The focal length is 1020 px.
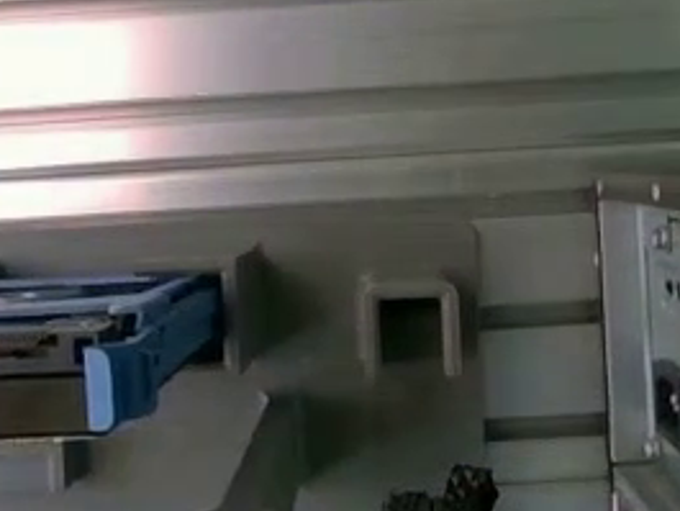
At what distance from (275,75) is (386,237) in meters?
0.069

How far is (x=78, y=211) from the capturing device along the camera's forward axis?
1.200 ft

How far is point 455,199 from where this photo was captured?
36.1 cm

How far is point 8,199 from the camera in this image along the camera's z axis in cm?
36.6

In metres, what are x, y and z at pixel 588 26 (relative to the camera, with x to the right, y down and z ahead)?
(0.089, -0.081, 0.354)

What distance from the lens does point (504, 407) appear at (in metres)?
0.366

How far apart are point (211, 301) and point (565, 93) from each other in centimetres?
14.4

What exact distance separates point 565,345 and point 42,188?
19.4cm

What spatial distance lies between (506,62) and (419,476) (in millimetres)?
148

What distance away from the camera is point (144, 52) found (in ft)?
1.181

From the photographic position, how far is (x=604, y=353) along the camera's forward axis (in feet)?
1.185

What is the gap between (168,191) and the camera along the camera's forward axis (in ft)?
1.194

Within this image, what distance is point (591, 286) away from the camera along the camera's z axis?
362mm

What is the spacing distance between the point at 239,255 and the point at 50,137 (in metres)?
0.089

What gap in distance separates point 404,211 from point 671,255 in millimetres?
93

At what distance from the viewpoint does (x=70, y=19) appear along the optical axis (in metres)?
0.360

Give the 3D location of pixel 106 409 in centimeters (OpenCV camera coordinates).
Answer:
(-4.5, 3.0, 20.4)

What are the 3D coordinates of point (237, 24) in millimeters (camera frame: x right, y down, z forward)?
(-36, -83, 358)
